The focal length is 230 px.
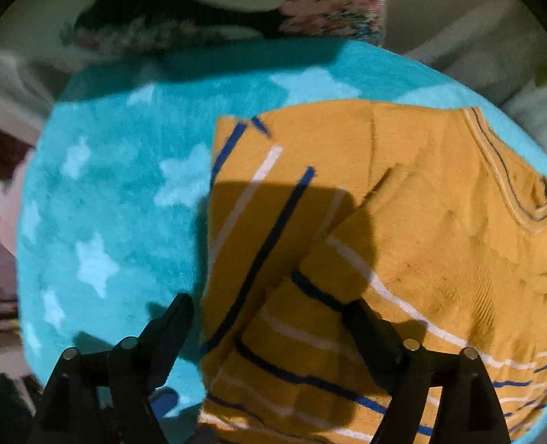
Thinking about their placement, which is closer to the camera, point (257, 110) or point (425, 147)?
point (425, 147)

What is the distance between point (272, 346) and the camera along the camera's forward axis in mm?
87

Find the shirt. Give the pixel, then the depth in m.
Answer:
[403, 216], 0.097 m

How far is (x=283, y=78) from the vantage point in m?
0.14

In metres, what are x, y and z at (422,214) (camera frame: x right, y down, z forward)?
(0.075, -0.005, 0.098)

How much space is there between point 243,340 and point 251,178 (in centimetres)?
7.4

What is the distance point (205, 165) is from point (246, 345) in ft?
0.34

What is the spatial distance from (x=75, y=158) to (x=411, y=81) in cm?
29.5

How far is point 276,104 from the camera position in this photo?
0.437 ft

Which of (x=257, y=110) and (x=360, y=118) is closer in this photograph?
(x=360, y=118)

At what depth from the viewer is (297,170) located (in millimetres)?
107

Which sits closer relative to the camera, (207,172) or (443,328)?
(443,328)

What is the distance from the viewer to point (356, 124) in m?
0.11

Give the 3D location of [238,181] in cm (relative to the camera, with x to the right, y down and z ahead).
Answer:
(-1.6, -1.8, 10.4)

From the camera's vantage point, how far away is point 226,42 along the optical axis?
142 mm

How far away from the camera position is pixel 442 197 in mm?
102

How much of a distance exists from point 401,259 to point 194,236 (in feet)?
0.36

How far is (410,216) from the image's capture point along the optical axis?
0.10m
